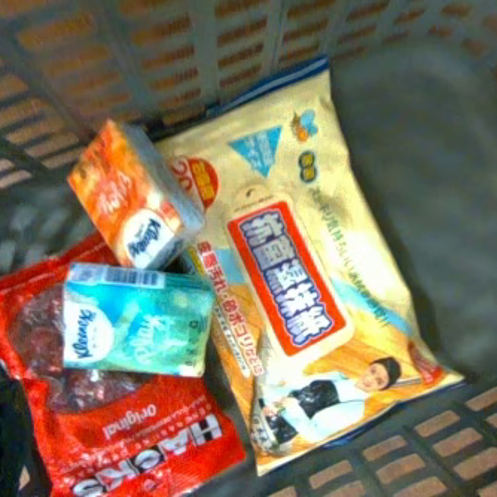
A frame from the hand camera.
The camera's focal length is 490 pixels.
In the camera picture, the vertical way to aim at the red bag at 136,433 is down.
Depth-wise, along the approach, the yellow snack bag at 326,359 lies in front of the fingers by 15 centimetres.
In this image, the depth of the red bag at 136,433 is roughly 27 centimetres.
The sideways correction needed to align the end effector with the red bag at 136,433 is 8 centimetres to the left.
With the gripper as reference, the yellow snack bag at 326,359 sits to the right.
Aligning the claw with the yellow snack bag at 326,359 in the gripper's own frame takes 3 centimetres to the right and 11 centimetres down.
